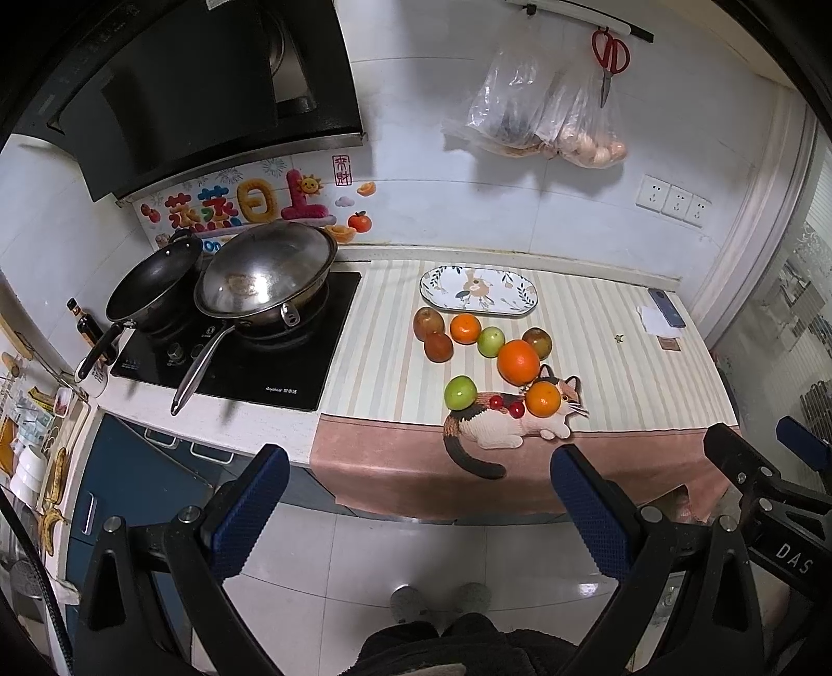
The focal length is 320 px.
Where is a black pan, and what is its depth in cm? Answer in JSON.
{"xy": [154, 284], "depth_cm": 70.7}
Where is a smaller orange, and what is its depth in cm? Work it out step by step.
Position in the image: (544, 399)
Edge pixels: (531, 414), (555, 385)
Size in pixels = √((555 − 531)² + (414 − 385)²) = 38 px
Actual size ≈ 6.6 cm
Depth = focal length × actual size / size in pixels = 320 × 6.6 / 38 = 55.6 cm
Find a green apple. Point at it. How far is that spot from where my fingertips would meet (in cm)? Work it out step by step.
Where the fingertips would meet: at (417, 435), depth ≈ 13.1 cm
Green apple: at (460, 393), depth ≈ 52.9 cm
Forward = object depth − fingertip depth = 52.9 − 13.1 = 39.8 cm
Right of the fingertips ≈ 7.2 cm
Down from the fingertips ≈ 3.3 cm
Straight-line distance = √(forward² + right² + down²) = √(39.8² + 7.2² + 3.3²) = 40.6 cm
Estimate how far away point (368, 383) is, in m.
0.595
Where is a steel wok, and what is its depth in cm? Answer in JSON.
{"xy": [265, 276], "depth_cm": 52.0}
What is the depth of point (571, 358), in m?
0.626
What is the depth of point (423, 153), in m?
0.610
